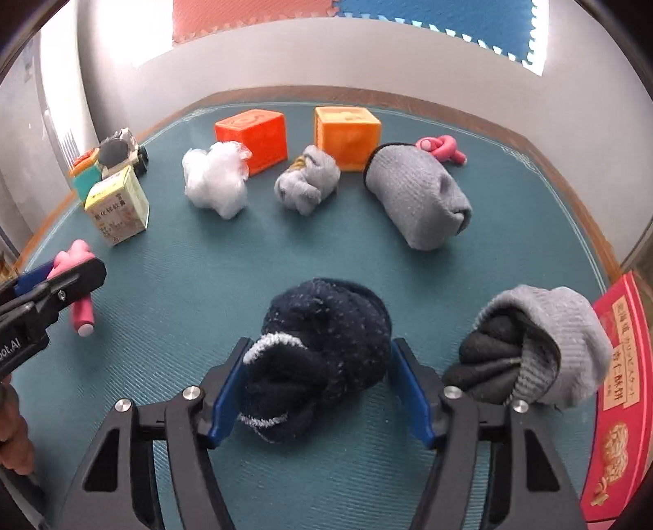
I want the one farther from the camera, pixel x=407, y=431 or pixel x=349, y=213. Answer in JSON.

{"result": "pixel x=349, y=213"}

Not the pixel distance, the real one: how far is pixel x=170, y=172 from pixel x=407, y=431? (Unit: metres) Answer in JSON.

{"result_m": 0.348}

How far into the scene is pixel x=170, y=172, counting from the camera? (Unit: metres) Answer in JSON.

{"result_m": 0.258}

